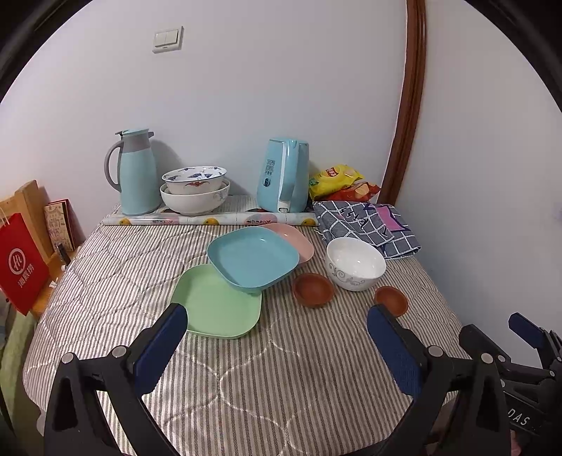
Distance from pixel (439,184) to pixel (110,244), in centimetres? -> 94.8 centimeters
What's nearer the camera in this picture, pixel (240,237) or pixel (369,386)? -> Pixel (369,386)
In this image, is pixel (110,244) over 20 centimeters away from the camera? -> Yep
